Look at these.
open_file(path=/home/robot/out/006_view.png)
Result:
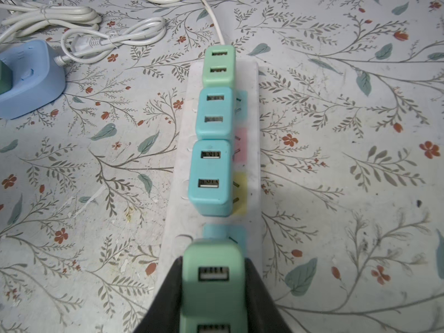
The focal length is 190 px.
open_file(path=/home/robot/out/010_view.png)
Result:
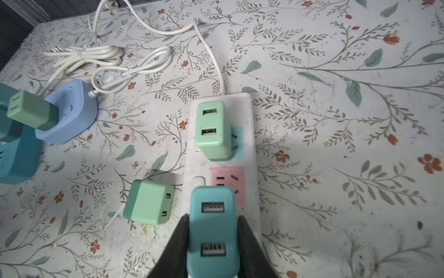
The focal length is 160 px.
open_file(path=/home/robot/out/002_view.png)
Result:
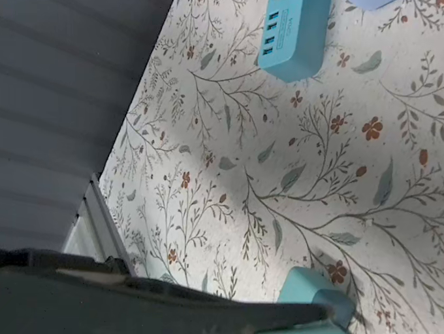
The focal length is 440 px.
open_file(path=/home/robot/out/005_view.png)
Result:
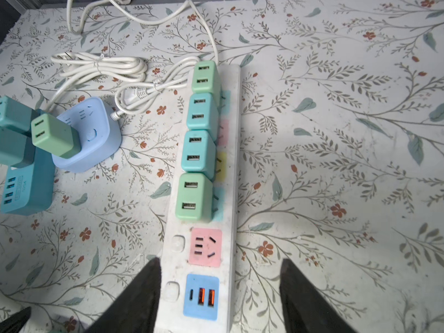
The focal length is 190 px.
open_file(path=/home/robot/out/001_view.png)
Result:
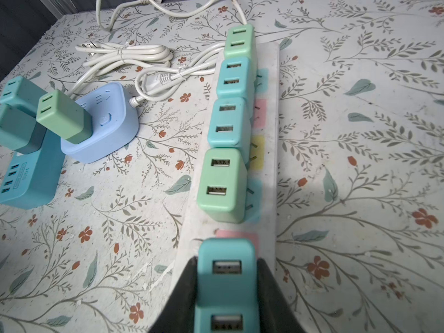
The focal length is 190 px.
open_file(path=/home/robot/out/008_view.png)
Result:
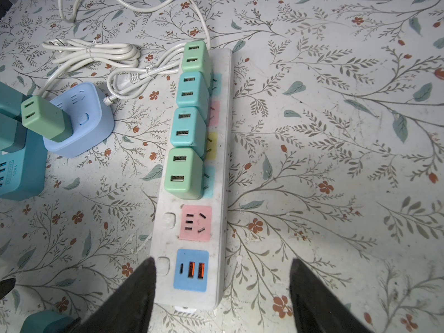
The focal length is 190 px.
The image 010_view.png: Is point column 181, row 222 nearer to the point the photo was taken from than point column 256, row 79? Yes
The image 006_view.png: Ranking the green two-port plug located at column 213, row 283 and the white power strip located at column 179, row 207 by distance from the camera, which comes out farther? The white power strip
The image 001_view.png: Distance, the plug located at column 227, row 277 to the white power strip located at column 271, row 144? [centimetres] 12.0 cm
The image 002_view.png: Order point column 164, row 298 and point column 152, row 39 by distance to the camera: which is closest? Point column 164, row 298
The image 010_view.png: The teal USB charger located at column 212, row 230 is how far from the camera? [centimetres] 8.0 cm
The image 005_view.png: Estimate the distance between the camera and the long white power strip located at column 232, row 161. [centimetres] 22.1 cm
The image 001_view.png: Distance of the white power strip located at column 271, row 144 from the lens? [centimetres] 17.0 cm
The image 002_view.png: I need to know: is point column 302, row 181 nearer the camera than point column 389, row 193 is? No
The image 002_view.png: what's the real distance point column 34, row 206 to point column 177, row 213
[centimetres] 34.7 cm
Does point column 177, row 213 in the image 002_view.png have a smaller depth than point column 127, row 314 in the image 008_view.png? No
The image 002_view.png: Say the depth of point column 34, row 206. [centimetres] 75.7 cm
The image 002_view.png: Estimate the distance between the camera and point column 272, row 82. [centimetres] 41.2 cm
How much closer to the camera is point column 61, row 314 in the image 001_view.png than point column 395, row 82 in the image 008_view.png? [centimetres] 4.4 cm
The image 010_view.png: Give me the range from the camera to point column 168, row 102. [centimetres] 25.3 cm
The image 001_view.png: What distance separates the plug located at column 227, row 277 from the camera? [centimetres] 7.5 cm
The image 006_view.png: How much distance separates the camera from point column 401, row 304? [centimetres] 14.8 cm
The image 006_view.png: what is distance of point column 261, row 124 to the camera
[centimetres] 21.2 cm
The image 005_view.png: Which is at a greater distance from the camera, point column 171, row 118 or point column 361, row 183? Point column 171, row 118
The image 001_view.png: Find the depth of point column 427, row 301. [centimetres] 12.6 cm
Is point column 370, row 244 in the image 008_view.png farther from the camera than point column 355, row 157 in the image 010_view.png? Yes
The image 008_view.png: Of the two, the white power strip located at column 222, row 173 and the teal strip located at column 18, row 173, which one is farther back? The teal strip
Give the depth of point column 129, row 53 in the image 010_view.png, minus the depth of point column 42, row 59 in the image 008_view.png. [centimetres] -5.6 cm
